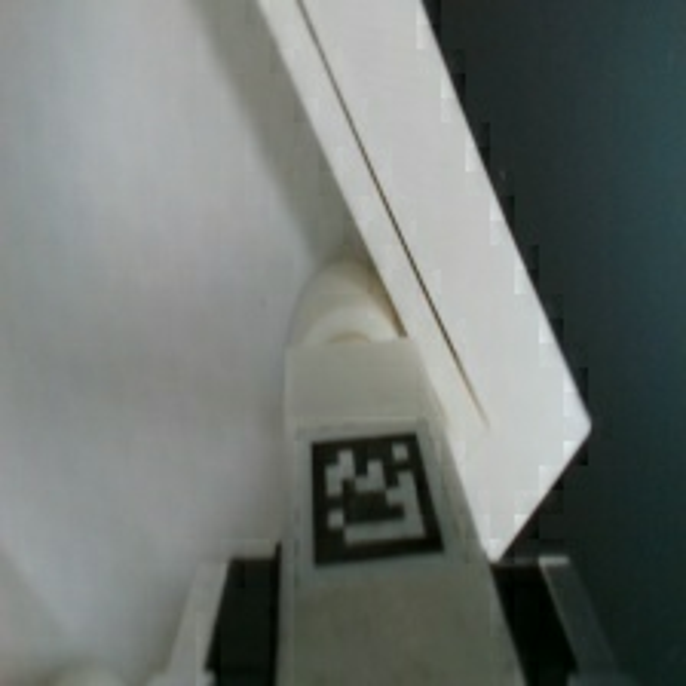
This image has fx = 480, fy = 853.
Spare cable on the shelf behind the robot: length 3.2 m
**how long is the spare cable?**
3.2 m

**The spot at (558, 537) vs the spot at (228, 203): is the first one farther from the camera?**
yes

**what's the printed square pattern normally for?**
letting a camera identify and track the part

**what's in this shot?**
A gripper close-up of a pale piece with a rounded tip and a black-and-white square marker, next to a white board with a long thin groove, over a light surface.

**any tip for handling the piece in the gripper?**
Grip it by its sides and keep the printed face uncovered so cameras can read it.

